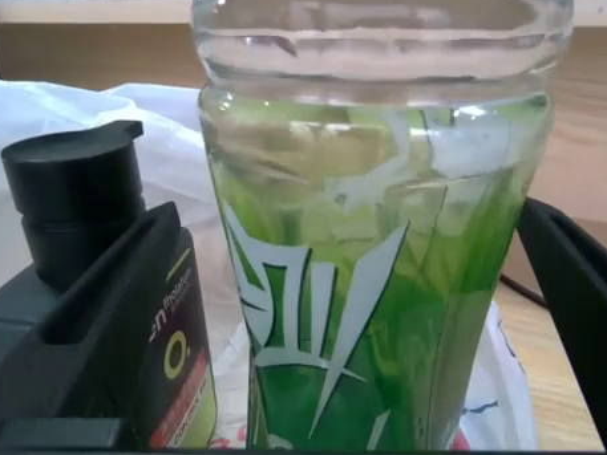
**Question:** Quick one: depth of pixel 598,203 in cm? A rough figure will do.
**Answer:** I'd say 38 cm.

**Question:** What distance separates pixel 102,238 from the camera in cm? A rough figure will do.
**Answer:** Maybe 12 cm.

**Question:** Give me the direct distance from pixel 101,33 to pixel 102,238. (in cm) A rough figure will do.
**Answer:** 47 cm or so.

**Question:** Please tell me the depth of pixel 101,33 as seen from the camera. (in cm) A rough figure will do.
**Answer:** About 50 cm.

**Question:** For this image, determine the depth of pixel 567,199. (in cm) A rough figure will do.
**Answer:** Estimated at 39 cm.

**Question:** What's the range from the camera to pixel 144,41 in cm? A rough figure will do.
**Answer:** Roughly 49 cm from the viewpoint.

**Question:** distance pixel 144,41 and pixel 170,66
(in cm) A rough figure will do.
**Answer:** Around 4 cm, point to point.

